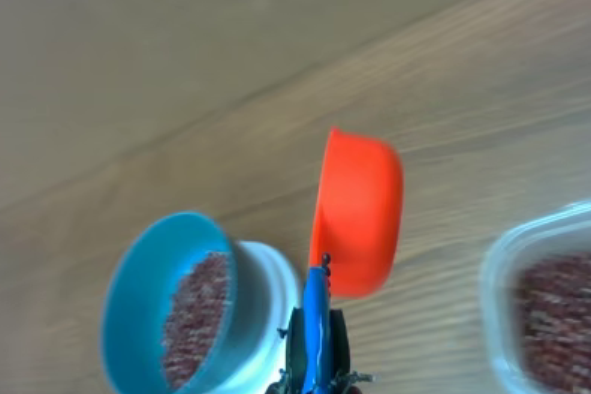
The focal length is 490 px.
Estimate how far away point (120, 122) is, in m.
0.675
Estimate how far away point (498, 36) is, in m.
0.444
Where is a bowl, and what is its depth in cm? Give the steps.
Pixel: (186, 235)
Opposite edges: (109, 381), (242, 248)
Span in the image = sqrt((242 - 109)**2 + (381 - 248)**2) = 188 px
True span ~ 16.8 cm
Depth = focal length * true span / span in the image = 490 * 16.8 / 188 = 43.8 cm
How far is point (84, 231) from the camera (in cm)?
73.9
